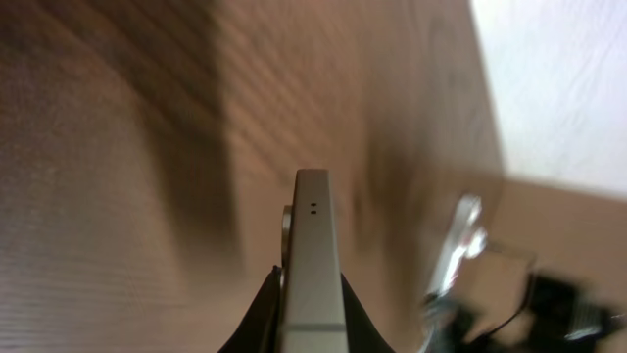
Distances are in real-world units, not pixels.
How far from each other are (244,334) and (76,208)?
0.13 metres

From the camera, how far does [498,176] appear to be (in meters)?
0.91

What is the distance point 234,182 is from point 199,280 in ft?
0.22

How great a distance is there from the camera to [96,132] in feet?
0.47

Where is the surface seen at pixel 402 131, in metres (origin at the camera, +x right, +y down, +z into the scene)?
(0.103, -0.053, 0.379)

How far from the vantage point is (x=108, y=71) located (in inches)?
5.55

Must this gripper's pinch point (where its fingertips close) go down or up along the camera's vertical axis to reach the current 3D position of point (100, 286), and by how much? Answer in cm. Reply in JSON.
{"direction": "down", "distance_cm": 2.2}

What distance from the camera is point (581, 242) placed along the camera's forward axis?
848 millimetres

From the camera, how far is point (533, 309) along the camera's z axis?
259 mm

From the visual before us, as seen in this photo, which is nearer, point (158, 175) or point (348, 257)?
point (158, 175)

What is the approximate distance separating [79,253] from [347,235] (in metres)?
0.24

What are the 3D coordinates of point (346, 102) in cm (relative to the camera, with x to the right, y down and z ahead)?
(2.7, -6.6, 28.2)

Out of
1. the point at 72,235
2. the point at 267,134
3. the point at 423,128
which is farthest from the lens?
the point at 423,128

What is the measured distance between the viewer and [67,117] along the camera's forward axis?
0.13 meters

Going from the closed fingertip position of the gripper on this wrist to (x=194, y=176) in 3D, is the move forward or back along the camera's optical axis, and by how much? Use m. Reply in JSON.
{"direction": "forward", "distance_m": 0.091}

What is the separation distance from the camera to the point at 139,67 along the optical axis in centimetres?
15.0

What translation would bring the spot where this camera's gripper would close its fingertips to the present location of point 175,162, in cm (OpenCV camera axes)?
(-7.6, -4.2, 8.0)

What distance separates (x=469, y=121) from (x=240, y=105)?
1.663 ft

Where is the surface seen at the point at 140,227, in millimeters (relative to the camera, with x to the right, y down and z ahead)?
(-93, 27, 169)

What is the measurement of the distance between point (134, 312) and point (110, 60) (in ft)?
0.44

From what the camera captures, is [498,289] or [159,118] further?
[498,289]

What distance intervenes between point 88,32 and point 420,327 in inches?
27.91

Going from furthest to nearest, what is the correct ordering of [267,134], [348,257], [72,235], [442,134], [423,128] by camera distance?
[442,134]
[423,128]
[348,257]
[267,134]
[72,235]

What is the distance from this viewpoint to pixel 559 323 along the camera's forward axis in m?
0.24

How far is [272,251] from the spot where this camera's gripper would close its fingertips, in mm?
163

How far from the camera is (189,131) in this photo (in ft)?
0.58
